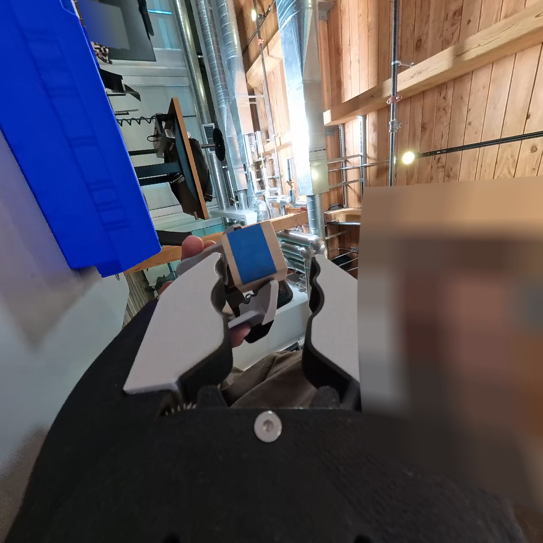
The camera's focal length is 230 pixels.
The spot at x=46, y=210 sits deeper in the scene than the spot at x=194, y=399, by 19 cm.
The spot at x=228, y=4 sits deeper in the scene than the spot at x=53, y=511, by 368 cm.
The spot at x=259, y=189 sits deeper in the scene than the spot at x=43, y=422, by 478 cm.
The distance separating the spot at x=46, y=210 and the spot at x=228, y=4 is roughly 553 cm.
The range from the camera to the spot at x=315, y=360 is 7 cm.
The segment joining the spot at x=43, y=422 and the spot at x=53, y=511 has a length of 16 cm.
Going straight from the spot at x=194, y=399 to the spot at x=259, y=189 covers 519 cm.
